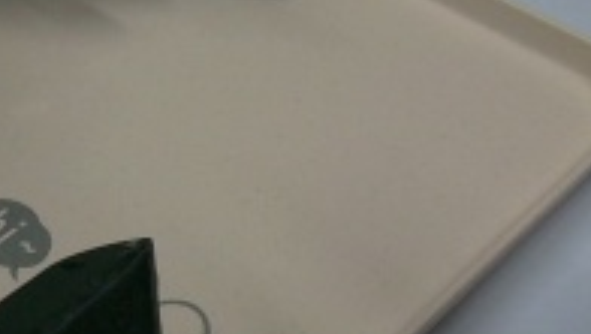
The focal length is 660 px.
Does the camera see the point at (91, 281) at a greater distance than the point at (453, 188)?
no
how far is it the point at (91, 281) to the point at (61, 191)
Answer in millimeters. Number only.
143
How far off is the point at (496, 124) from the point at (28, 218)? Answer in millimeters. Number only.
148
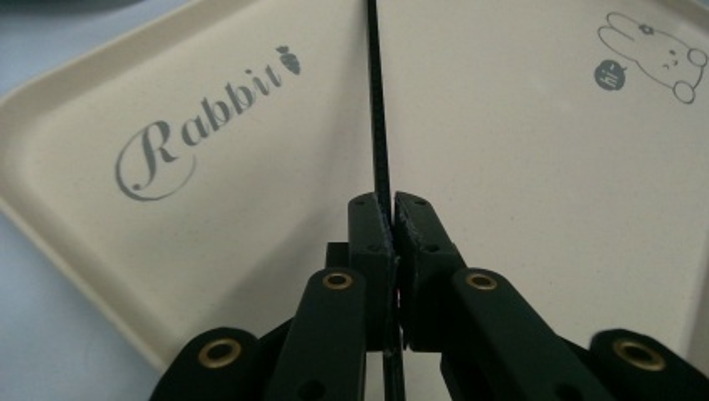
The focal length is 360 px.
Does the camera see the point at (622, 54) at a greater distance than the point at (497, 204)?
yes
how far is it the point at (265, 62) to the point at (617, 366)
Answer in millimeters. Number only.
179
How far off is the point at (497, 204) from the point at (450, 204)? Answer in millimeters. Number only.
23
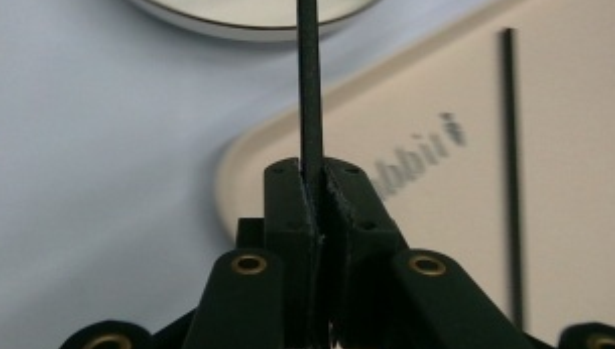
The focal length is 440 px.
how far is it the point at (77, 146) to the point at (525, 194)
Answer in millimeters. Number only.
210
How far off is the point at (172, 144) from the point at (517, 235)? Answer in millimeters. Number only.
163
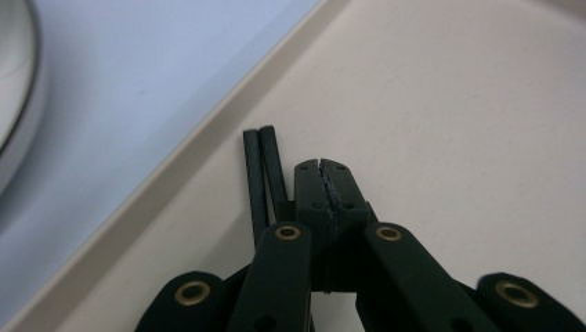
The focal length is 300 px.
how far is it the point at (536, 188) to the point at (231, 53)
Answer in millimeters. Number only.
152
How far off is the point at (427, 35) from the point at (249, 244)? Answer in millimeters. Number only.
142
